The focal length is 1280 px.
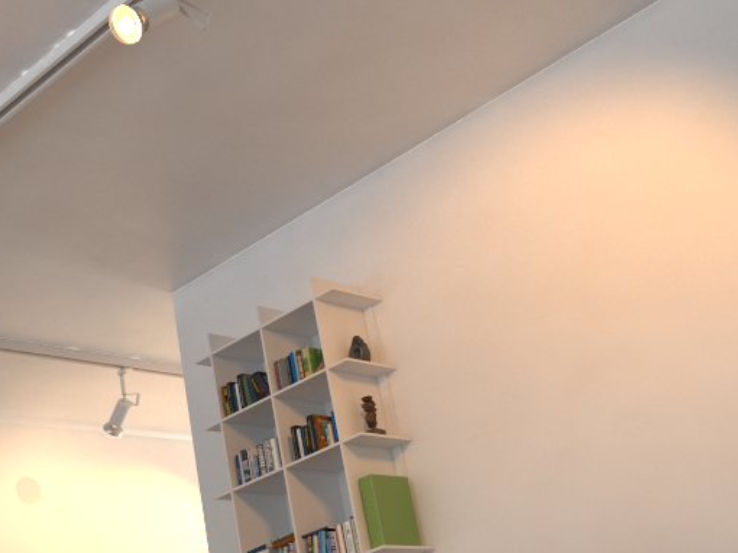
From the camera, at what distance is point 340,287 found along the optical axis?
398cm

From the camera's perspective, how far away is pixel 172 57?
3.29 m

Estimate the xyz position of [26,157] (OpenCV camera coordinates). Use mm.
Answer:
(-967, -337, 3603)

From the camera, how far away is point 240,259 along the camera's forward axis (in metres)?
4.46

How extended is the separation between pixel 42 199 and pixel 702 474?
2058 mm

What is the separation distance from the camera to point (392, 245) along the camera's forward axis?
399 centimetres

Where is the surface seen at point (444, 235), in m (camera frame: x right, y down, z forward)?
(0.23, -0.12, 3.86)

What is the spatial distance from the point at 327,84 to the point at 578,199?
2.51ft

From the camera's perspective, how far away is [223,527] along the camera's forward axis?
4286 mm

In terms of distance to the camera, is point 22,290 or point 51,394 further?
point 51,394

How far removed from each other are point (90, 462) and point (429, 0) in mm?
3291

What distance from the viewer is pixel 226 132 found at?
12.1 ft

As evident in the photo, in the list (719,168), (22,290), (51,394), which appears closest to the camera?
(719,168)

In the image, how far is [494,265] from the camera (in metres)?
3.71

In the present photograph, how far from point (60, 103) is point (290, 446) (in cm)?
124

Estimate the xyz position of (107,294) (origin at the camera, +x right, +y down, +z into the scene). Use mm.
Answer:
(-937, 65, 4577)

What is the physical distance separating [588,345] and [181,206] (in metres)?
1.39

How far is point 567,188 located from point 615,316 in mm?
404

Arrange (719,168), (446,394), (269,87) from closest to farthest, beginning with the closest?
(719,168), (269,87), (446,394)

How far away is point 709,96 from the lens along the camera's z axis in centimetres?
334

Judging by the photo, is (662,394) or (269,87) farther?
(269,87)

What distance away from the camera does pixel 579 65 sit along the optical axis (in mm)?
3633

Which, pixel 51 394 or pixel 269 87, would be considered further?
pixel 51 394
